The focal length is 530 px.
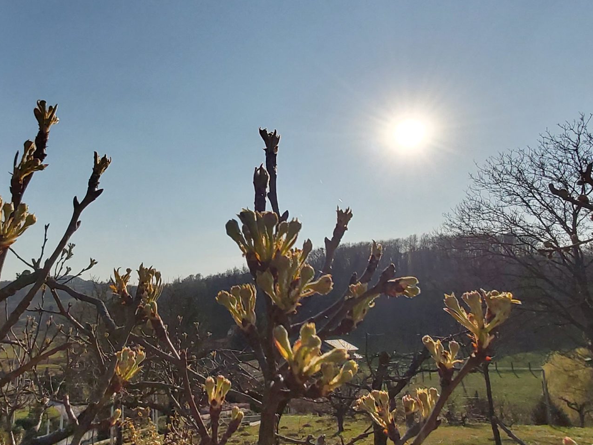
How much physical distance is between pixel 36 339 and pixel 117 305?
12.9 ft

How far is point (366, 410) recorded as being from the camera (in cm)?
171

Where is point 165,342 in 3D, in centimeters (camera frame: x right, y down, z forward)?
(-45, 40, 176)

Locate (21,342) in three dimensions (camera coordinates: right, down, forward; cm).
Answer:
(-317, 138, 578)

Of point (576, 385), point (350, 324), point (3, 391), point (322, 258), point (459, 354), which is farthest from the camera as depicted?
point (576, 385)

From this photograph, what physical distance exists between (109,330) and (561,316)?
22058mm

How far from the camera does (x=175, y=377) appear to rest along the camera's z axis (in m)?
5.42

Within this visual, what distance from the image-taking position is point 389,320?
46.5 m

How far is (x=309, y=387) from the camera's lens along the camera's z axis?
103 centimetres

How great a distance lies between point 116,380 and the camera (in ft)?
6.17

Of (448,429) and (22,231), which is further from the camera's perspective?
(448,429)

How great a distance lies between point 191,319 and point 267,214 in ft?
68.1

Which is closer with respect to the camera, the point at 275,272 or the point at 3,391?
the point at 275,272

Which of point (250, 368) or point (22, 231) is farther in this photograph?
point (250, 368)

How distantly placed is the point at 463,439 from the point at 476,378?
2511 cm

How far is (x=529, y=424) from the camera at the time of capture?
20.1 meters

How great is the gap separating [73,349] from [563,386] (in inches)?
916

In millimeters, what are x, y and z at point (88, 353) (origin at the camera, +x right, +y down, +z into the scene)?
(-4473, 2797, 10929)

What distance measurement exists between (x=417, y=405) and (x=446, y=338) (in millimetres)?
6127

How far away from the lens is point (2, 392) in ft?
17.5

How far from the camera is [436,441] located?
1325 centimetres

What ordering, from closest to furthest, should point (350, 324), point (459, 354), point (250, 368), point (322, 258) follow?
point (350, 324) → point (459, 354) → point (322, 258) → point (250, 368)

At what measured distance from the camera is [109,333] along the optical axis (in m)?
1.99
